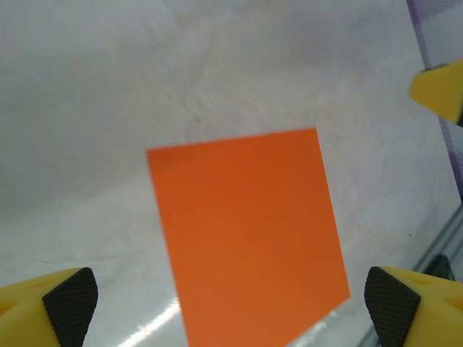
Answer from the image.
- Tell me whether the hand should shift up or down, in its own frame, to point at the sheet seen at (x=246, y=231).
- Down.
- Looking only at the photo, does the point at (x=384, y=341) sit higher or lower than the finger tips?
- Lower.
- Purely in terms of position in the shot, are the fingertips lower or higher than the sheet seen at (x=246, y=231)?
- Lower.
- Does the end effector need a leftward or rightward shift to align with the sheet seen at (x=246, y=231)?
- Right.
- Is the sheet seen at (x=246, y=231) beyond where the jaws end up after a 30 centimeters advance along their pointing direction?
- No.
